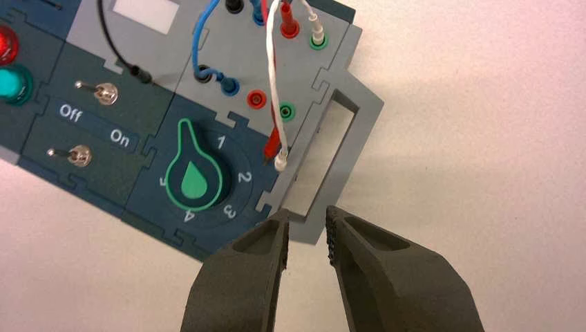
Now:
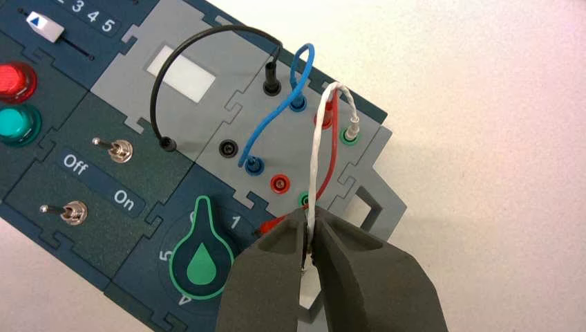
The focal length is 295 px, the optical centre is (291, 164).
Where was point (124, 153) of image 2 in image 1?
[109, 94]
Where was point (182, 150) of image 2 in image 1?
[160, 83]
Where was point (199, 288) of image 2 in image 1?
[196, 201]
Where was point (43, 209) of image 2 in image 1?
[50, 152]
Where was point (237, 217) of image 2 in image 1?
[222, 137]
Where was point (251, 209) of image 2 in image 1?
[234, 128]
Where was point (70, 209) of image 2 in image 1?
[75, 152]
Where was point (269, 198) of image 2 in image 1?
[248, 115]
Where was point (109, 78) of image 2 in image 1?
[80, 25]
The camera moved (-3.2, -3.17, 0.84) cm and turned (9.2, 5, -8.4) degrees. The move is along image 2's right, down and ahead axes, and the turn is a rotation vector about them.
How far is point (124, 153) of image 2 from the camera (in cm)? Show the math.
In image 1: (109, 94)
Lens distortion: small
With the camera's turn undone = (109, 94) rotated by (-9.2, -5, 8.4) degrees = (88, 112)
Disparity in y = 112 - 153 = -41 px
Pixels from centre = 112 - 164 = -52 px
Depth = (focal length * move down - pixels from centre * move ahead) / disparity = (295 * (-3.17) - (-52) * 0.84) / (-41) = (-935.15 - (-43.68)) / (-41) = -891.47 / (-41) = 21.7 cm
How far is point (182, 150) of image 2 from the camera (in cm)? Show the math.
In image 1: (160, 83)
Lens distortion: small
With the camera's turn undone = (160, 83) rotated by (-9.2, -5, 8.4) degrees = (143, 110)
Disparity in y = 110 - 150 = -40 px
Pixels from centre = 110 - 164 = -54 px
Depth = (focal length * move down - pixels from centre * move ahead) / disparity = (295 * (-3.17) - (-54) * 0.84) / (-40) = (-935.15 - (-45.36)) / (-40) = -889.79 / (-40) = 22.2 cm
